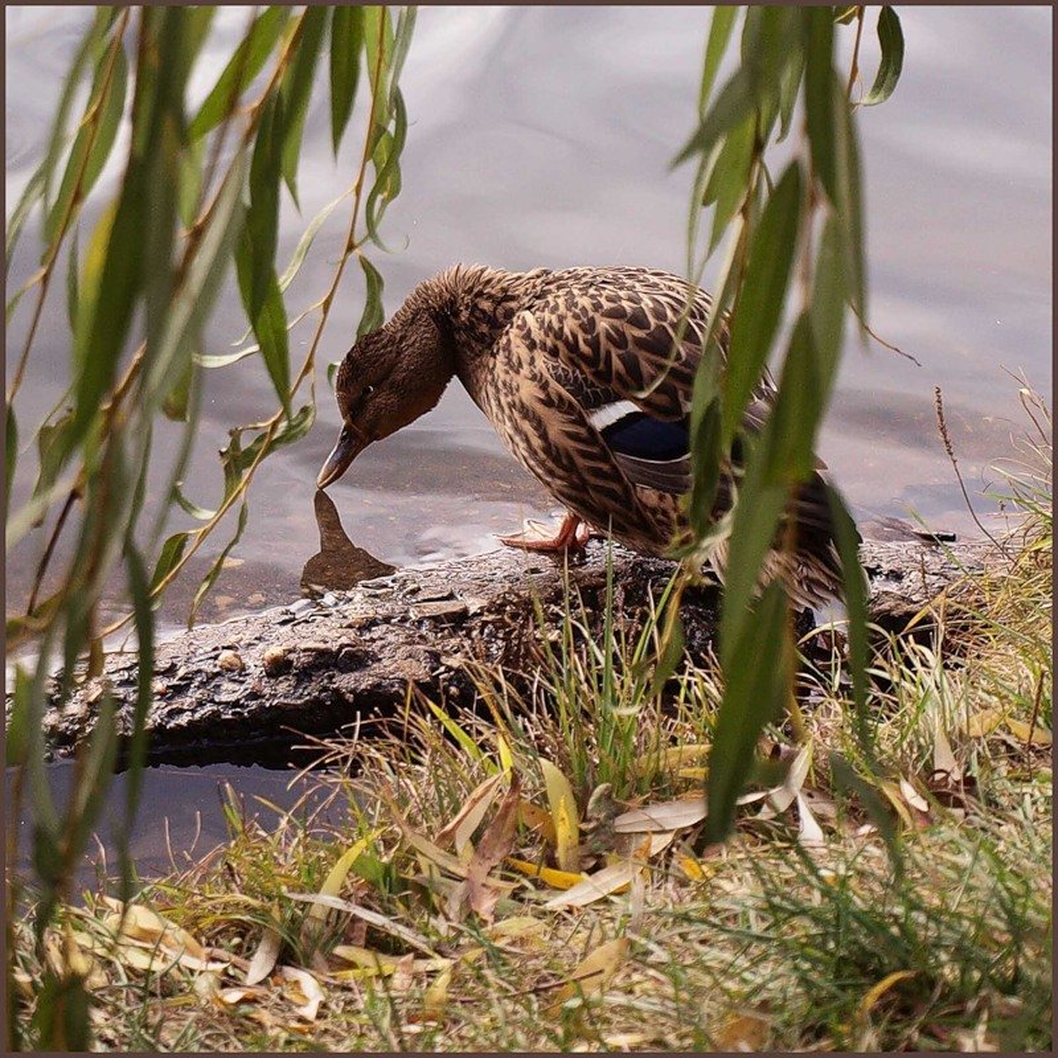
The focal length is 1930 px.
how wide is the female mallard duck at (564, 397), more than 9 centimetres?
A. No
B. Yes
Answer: B.
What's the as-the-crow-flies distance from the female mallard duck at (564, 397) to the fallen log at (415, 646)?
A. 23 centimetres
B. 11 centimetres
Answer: A.
